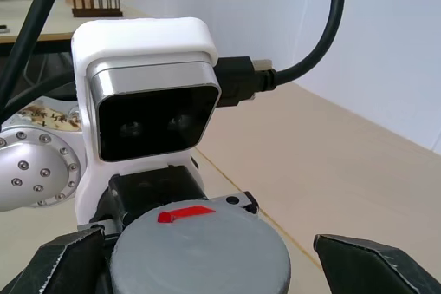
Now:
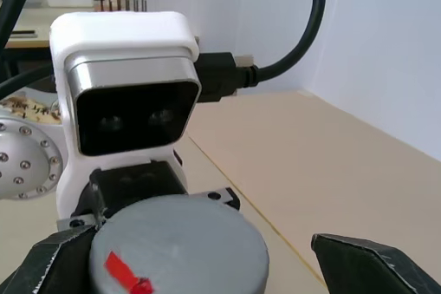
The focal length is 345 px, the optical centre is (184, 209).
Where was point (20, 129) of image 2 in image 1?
[40, 137]
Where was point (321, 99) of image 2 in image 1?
[300, 86]
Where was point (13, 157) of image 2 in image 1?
[33, 165]
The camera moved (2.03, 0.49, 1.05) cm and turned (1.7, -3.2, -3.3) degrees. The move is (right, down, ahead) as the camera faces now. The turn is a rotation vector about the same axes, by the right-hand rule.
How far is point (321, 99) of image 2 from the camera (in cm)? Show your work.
Match in image 1: (300, 86)
Lens distortion: small
Corrected for the turn = (300, 86) rotated by (-1.7, 3.2, 3.3) degrees = (327, 102)
Shift in x = 327 - 321 = 6 px, too small to triangulate
Depth by eye ~ 84.9 cm
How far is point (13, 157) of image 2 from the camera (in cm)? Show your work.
Match in image 1: (33, 165)
Lens distortion: small
Corrected for the turn = (33, 165) rotated by (-1.7, 3.2, 3.3) degrees = (58, 168)
Shift in x = 58 - 13 = 45 px
Pixels from centre = 58 - 184 = -126 px
Depth = (focal length * move right - pixels from centre * move ahead) / shift = (345 * 2.03 - (-126) * 1.05) / 45 = (700.35 - (-132.3)) / 45 = 832.65 / 45 = 18.5 cm
